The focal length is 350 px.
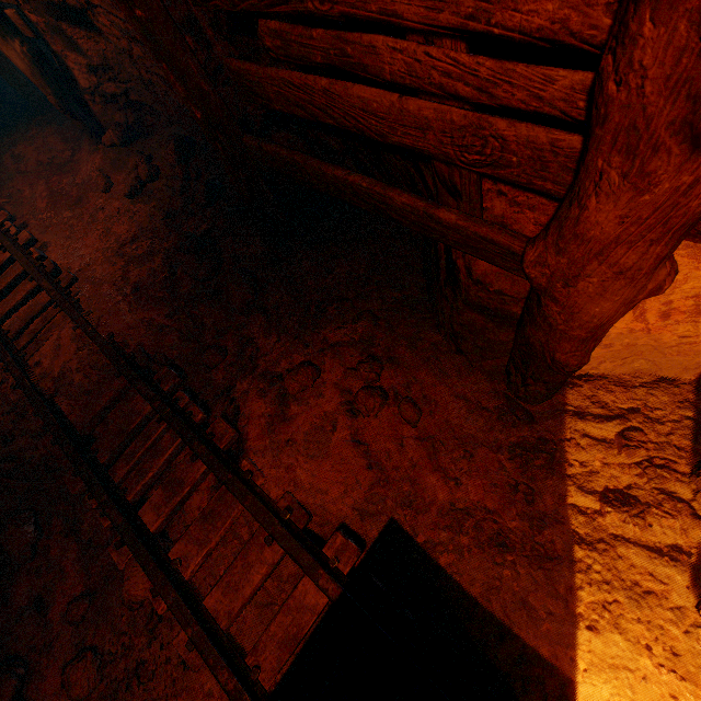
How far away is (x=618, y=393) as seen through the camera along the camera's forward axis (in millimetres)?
2229

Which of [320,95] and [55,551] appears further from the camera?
[55,551]

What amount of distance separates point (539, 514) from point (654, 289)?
1.48 m

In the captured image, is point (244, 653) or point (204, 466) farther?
point (204, 466)

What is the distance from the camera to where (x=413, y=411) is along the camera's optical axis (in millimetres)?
2451

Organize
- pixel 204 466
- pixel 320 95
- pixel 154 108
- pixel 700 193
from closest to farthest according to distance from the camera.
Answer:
pixel 700 193, pixel 320 95, pixel 204 466, pixel 154 108

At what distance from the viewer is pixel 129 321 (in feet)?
11.0

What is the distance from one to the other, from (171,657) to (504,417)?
2.61 metres

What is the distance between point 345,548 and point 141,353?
94.4 inches

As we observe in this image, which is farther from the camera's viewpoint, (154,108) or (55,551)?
(154,108)

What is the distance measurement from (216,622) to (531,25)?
3.10 metres

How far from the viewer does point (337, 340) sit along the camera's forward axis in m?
2.84

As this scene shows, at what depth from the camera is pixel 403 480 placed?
239 cm

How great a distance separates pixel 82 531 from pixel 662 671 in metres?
3.85

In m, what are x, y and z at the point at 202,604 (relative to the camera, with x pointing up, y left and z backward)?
(-1.58, 0.93, -2.19)

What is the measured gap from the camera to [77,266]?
13.3 feet

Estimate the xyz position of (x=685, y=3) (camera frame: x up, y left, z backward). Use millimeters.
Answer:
(584, -564, -591)

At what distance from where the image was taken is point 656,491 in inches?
78.9

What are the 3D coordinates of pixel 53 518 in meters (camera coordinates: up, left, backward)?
(-1.43, 2.52, -2.97)

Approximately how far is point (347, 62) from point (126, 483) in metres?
3.03

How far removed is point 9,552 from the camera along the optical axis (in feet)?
8.94

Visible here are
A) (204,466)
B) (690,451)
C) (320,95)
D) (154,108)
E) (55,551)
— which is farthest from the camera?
(154,108)

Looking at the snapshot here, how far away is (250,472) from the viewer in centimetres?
242
